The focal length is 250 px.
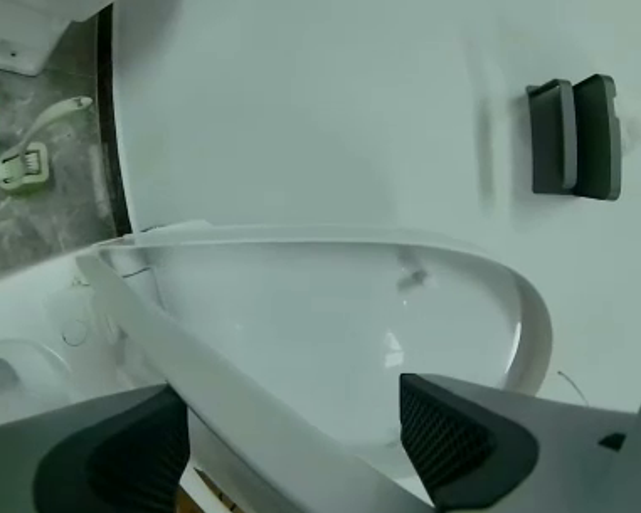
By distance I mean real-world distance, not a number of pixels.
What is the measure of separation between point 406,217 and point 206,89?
18.54 inches

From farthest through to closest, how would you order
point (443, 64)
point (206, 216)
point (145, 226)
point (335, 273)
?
point (145, 226)
point (206, 216)
point (443, 64)
point (335, 273)

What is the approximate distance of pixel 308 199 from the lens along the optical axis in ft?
1.461

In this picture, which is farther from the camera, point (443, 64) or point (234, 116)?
point (234, 116)

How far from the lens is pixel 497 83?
0.306 m

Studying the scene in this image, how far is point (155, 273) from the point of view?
0.930ft

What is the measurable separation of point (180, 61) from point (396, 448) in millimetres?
844

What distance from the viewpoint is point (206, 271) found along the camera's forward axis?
10.76 inches

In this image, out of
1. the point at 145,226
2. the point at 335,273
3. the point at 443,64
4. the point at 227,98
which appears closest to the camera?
the point at 335,273

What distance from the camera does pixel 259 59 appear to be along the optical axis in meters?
0.397

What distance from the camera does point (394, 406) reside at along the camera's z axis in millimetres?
300

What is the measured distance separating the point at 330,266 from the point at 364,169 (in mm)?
220

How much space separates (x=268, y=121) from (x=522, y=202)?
1.456ft

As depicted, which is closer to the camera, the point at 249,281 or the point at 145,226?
the point at 249,281

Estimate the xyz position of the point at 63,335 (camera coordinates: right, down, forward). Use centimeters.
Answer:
(-25.4, 8.0, 17.5)

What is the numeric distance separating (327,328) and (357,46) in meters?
0.430

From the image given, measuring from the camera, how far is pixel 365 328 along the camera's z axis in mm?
275

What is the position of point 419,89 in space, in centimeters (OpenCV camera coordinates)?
(15.6, -25.3, 34.4)

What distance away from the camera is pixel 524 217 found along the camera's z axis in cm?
34.7

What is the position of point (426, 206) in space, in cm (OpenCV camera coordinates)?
(16.8, -8.0, 39.0)

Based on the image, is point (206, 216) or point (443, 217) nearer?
point (443, 217)

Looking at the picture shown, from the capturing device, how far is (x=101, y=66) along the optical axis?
0.514 meters

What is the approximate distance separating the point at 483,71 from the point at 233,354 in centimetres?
54.2
